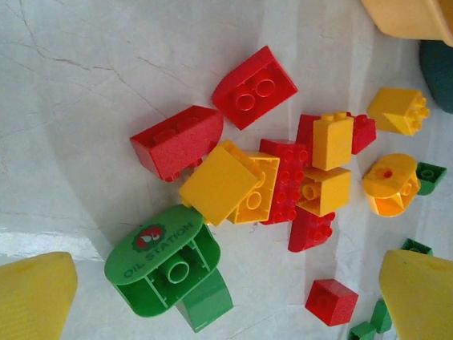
left/right + up/down from the tool axis to the glossy red sloped brick at x=331, y=301
Answer in centimetres.
Answer: Right: 10.5 centimeters, down: 19.9 centimeters.
Along the approach vector, what's the offset from the TCP to the glossy red sloped brick at x=331, y=301? Answer in centimetres.
Answer: Around 14.3 centimeters.
Tell me the sideways offset of the red lego at x=258, y=85 relative to the end effector. Answer in centimetres.
Answer: Right: 2.2 centimeters.
quick check: the yellow brick at x=333, y=127 left or right of the tool tip
Answer: Right.
If we only count the gripper's forward direction, how far is the red lego at x=258, y=85 from the fingertips? Answer in centimetres.
Answer: Around 13.5 centimeters.
Tool tip moves 6 centimeters along its heading. Still short of the yellow brick at x=333, y=127 afterwards? True or false?
Answer: True.
